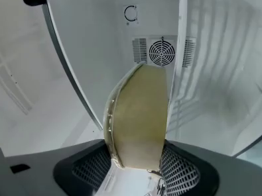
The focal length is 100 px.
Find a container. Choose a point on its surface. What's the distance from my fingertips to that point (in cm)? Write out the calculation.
Where the fingertips would meet: pixel (129, 137), depth ≈ 10.7 cm
Container: pixel (139, 119), depth ≈ 7.2 cm
Ahead = object depth - fingertip depth = 7.2 - 10.7 = -3.5 cm
Right of the fingertips ≈ 0.9 cm
Down from the fingertips ≈ -3.1 cm
Distance = √(ahead² + right² + down²) = √((-3.5)² + 0.9² + (-3.1)²) = 4.8 cm
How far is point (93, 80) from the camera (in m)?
0.229
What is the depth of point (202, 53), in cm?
25.2
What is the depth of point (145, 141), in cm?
7.0
